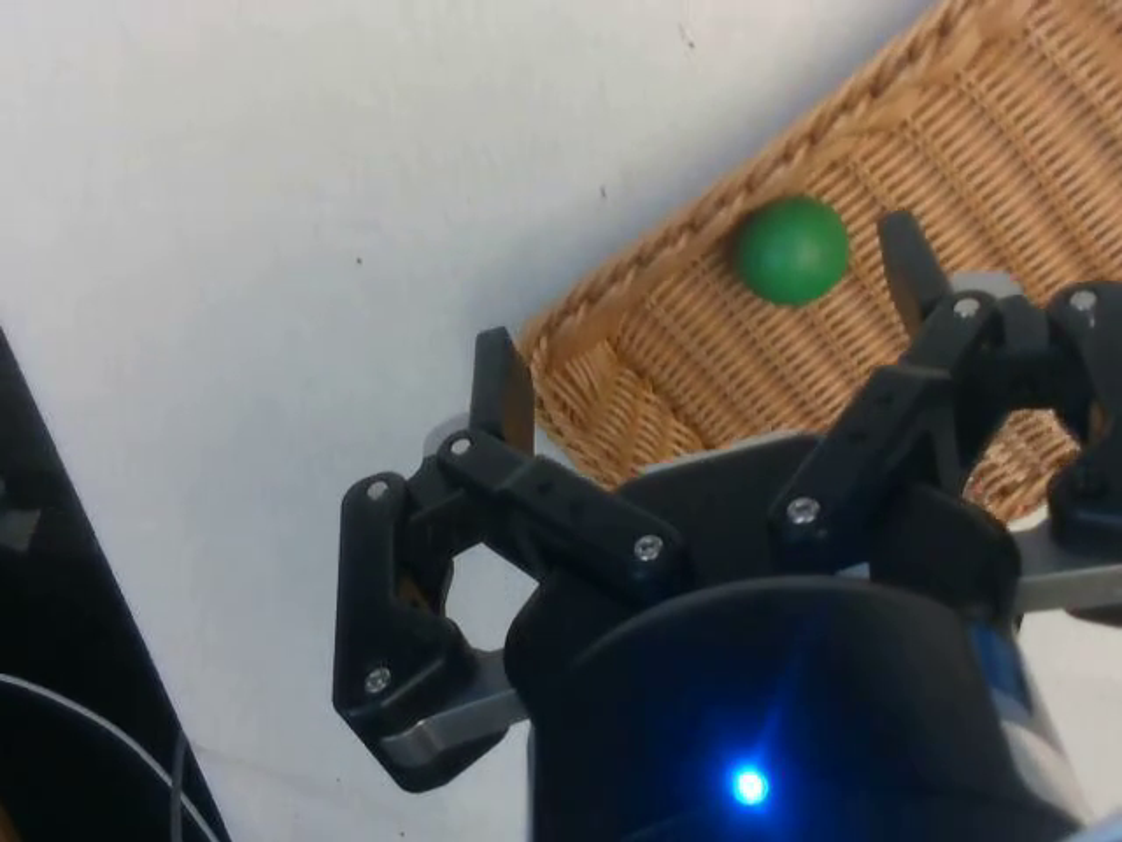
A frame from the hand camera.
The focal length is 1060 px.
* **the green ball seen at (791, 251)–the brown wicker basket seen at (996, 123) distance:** 0.095 m
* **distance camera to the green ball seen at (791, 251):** 0.401 m
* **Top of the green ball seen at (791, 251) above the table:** 0.053 m
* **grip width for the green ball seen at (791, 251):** 0.042 m
